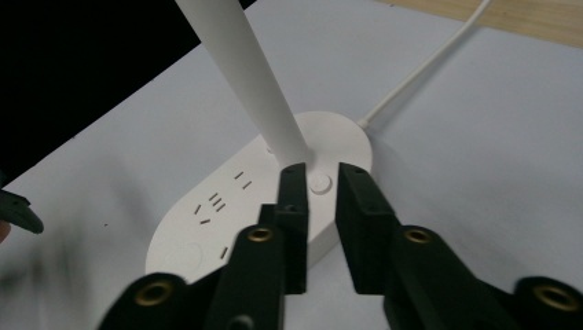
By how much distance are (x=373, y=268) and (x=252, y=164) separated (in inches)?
6.26

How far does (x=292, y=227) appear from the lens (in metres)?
0.073

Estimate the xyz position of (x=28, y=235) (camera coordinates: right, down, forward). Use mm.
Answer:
(-283, 76, 319)

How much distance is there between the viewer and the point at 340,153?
0.203 metres

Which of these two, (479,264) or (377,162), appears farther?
(377,162)

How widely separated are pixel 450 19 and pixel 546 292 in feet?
0.983

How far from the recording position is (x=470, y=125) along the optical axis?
0.215 meters

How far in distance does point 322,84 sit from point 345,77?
2.3cm

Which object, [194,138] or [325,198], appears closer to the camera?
[325,198]

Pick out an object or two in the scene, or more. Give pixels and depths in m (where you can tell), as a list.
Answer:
- thin white cord (425, 68)
- plain round button (319, 183): 0.193 m

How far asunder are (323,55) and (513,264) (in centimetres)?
25.0

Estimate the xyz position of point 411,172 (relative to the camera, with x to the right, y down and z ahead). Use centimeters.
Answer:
(8.5, 0.6, 21.1)

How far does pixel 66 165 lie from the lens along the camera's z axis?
372 millimetres

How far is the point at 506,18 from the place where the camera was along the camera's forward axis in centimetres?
26.0

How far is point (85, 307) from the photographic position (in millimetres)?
241

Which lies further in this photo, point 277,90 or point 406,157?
point 406,157

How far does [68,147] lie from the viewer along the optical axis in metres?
0.395

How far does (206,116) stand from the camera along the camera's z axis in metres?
0.330
